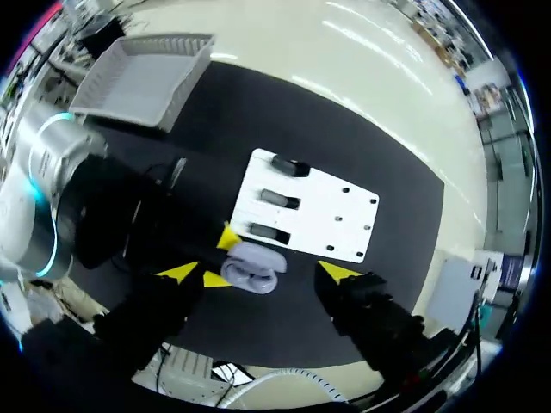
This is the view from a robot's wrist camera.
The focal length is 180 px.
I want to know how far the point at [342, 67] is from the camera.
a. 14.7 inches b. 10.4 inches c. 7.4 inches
a
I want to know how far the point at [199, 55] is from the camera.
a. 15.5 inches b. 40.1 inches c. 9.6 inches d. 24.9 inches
c
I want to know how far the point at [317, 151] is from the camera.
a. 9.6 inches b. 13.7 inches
b
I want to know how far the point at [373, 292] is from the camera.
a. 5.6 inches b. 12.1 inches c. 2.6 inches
c
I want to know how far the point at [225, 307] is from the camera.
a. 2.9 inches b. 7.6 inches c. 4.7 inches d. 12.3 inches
d
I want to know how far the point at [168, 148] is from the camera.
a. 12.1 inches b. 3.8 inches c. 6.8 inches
a
